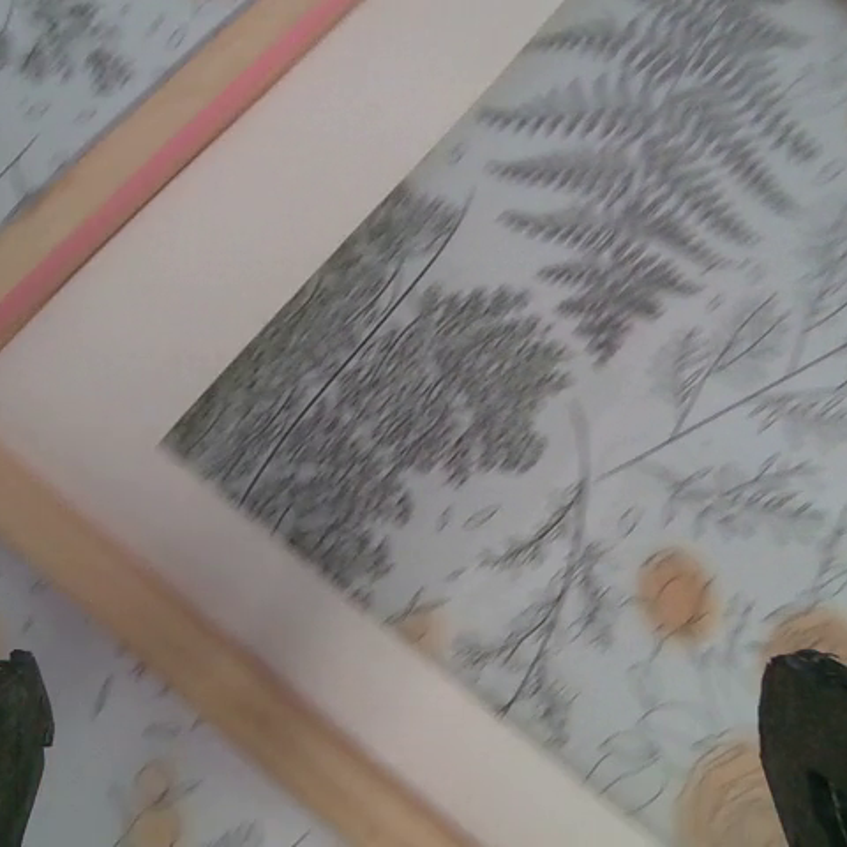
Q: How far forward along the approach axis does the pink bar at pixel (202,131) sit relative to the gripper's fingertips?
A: ~167 mm
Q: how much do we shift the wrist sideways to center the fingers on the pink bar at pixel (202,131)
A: left 58 mm
